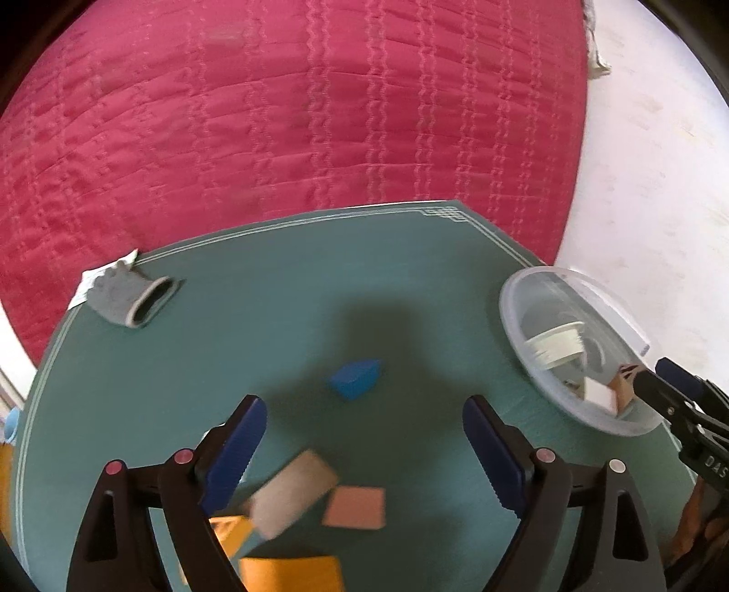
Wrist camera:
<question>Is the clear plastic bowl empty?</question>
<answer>No, there are a few objects inside it.</answer>
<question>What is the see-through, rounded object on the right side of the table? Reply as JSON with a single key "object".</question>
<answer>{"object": "clear plastic bowl"}</answer>
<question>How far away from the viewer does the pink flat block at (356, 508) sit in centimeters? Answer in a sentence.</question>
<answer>Its depth is about 14.0 centimetres.</answer>
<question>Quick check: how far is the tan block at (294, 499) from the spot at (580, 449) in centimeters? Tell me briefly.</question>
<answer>approx 20.9 centimetres</answer>
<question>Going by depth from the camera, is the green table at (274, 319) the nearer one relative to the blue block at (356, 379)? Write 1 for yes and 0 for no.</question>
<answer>0</answer>
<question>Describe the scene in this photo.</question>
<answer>A dark green surface with pale line edging holds several small coloured blocks and a rolled or folded piece of grey fabric, with a clear bowl of objects on the right. Behind it hangs or lies a textured red fabric next to a pale wall. Black gripper fingers reach in from the bottom, and another black gripper or arm is visible at the right edge.</answer>
